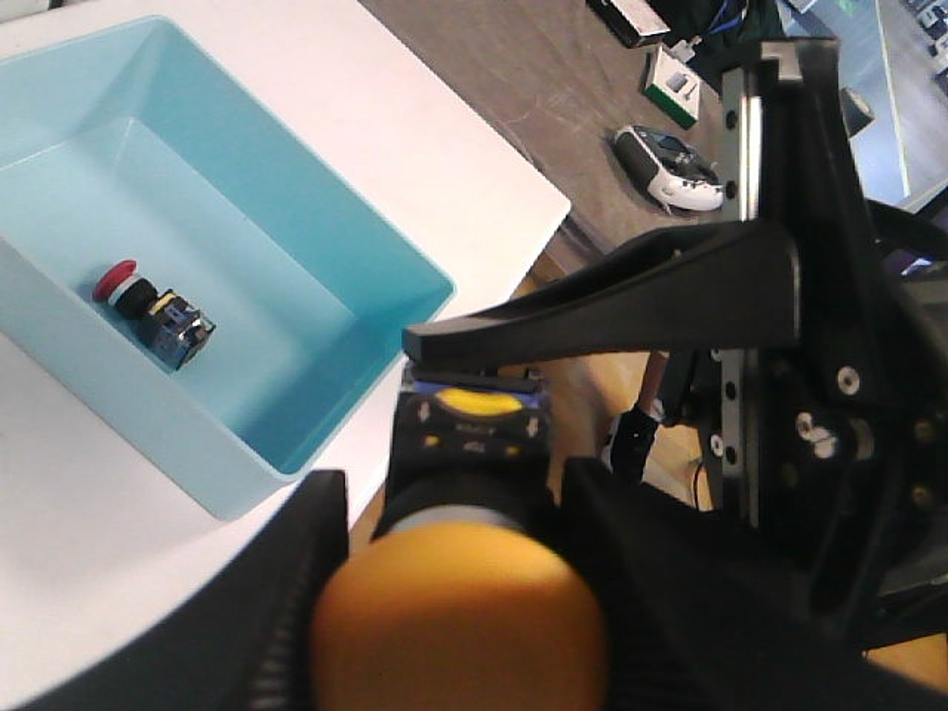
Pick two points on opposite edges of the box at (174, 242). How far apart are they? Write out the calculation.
Real size ≈ 25.4 cm
Edges: (57, 376), (279, 124)
Apparent size = √((279 - 57)² + (376 - 124)²) = 336 px
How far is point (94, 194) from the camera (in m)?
0.565
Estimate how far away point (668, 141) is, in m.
1.122
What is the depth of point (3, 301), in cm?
44.9
